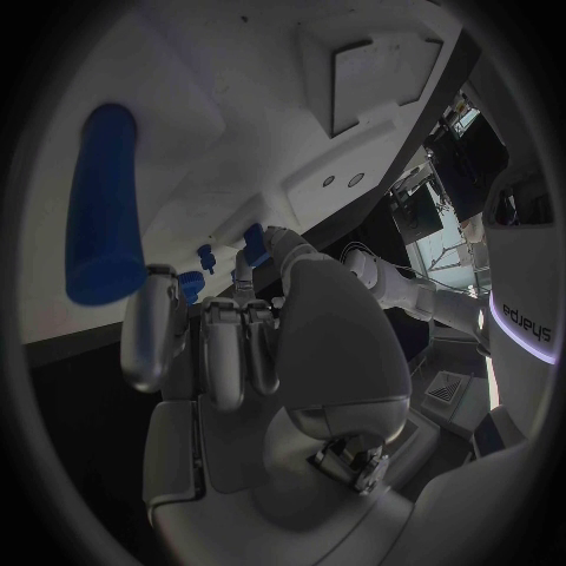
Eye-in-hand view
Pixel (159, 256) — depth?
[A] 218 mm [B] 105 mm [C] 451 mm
[B]
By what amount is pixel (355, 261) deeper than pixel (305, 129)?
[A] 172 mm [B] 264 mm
[B]
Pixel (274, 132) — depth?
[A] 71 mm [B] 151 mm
[A]
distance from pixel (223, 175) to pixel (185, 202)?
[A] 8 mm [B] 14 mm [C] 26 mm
[C]
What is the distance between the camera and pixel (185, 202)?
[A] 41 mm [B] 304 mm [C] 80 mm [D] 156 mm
[C]
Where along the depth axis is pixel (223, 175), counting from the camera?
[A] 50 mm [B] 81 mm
[B]
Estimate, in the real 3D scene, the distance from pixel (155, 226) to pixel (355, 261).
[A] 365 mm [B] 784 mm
[A]
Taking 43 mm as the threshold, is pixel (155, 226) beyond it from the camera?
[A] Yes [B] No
[A]
